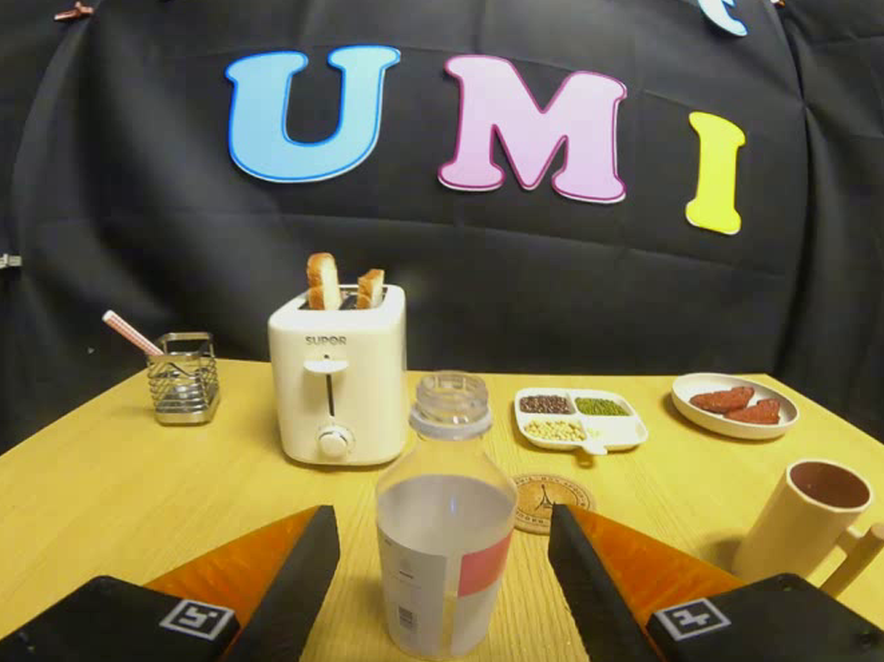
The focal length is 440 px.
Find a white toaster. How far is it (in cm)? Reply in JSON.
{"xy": [339, 348], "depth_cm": 40.2}
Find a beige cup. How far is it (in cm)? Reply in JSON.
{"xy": [796, 515], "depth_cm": 19.9}
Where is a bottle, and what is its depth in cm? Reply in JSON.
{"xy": [446, 488], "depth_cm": 15.8}
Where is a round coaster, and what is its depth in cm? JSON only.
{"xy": [546, 488], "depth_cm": 40.2}
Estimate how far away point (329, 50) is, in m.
0.618
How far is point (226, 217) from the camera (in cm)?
68.2
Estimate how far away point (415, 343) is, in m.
0.791
